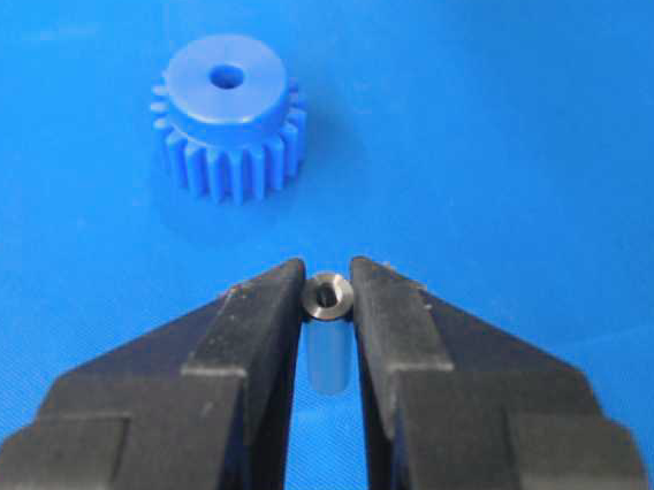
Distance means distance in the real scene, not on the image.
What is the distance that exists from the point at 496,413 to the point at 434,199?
0.246 meters

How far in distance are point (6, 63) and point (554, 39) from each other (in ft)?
0.871

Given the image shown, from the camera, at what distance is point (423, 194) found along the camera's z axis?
1.046 feet

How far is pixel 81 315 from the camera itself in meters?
0.278

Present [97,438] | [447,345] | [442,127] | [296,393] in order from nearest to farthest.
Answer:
[97,438]
[447,345]
[296,393]
[442,127]

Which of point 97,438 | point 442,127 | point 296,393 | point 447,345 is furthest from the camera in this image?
point 442,127

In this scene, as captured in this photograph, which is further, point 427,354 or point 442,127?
point 442,127

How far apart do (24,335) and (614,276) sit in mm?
229

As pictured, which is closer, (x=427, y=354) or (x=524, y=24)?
(x=427, y=354)

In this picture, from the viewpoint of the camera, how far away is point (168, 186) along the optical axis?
314mm

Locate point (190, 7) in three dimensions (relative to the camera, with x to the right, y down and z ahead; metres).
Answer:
(-0.068, -0.119, 0.376)

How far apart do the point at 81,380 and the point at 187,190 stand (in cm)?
23.8

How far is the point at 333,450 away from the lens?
0.254 m

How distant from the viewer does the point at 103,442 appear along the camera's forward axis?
7.1 cm

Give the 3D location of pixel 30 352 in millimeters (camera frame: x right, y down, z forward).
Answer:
(-106, 39, 269)

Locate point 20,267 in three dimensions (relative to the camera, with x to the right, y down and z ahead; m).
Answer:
(-0.118, 0.009, 0.288)

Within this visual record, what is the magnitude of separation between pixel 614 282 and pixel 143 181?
0.197 metres

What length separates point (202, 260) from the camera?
0.967 feet

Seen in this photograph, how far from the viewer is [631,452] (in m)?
0.070

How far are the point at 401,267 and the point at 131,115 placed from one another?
0.139 m

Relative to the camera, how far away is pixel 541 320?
11.34 inches

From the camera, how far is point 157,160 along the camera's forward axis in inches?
12.64

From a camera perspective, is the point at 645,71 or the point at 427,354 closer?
the point at 427,354
